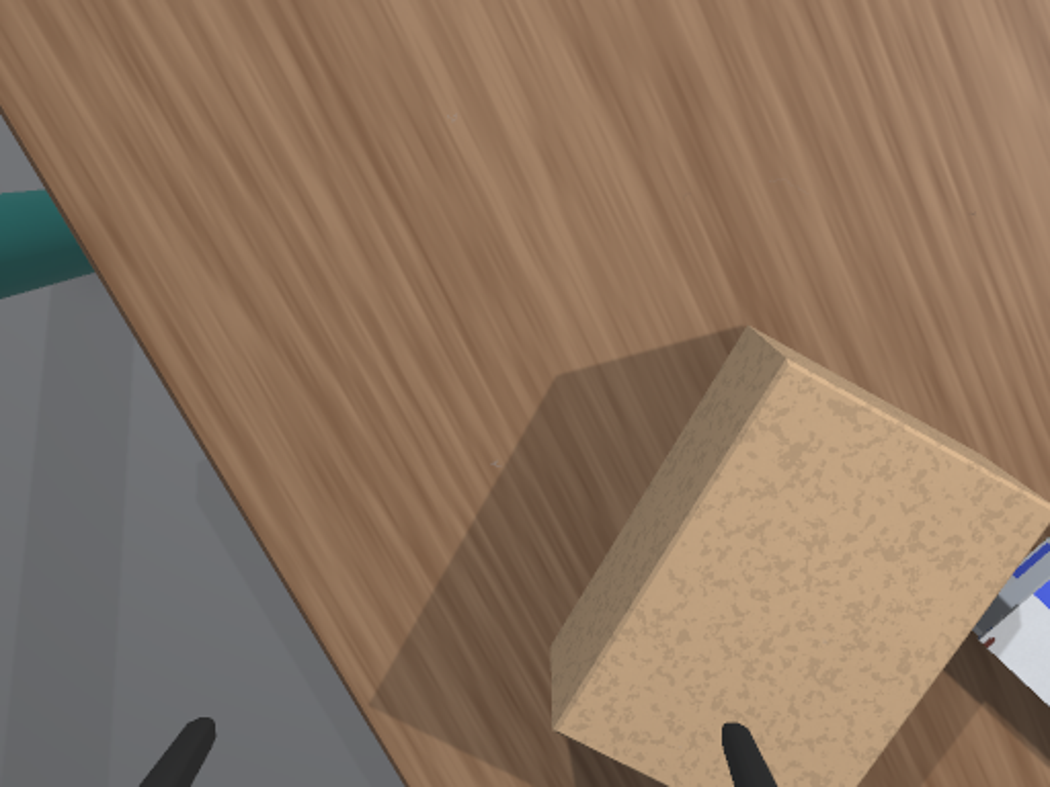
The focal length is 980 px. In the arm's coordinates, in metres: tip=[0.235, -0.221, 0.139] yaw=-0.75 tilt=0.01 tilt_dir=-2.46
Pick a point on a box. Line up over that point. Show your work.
Box: at (786, 581)
Going straight down, the gripper lands at: (494, 519)
Offset right in the picture ≈ 0.057 m
Offset up in the picture ≈ 0.002 m
Picture right, in the arm's axes = (cos(yaw), sin(yaw)) = (cos(-0.75), sin(-0.75)) = (0.732, -0.682)
Picture up, in the arm's axes = (-sin(yaw), cos(yaw)) = (0.682, 0.732)
Move = offset right × picture right + offset up × picture up = 0.057 × (0.732, -0.682) + 0.002 × (0.682, 0.732) = (0.043, -0.037) m
New position = tip + move = (0.235, -0.221) + (0.043, -0.037) = (0.278, -0.258) m
Distance to move = √(0.043² + (-0.037)²) = 0.057 m
Already lined up (within 0.02 m)? 0.057 ≥ 0.02, so no
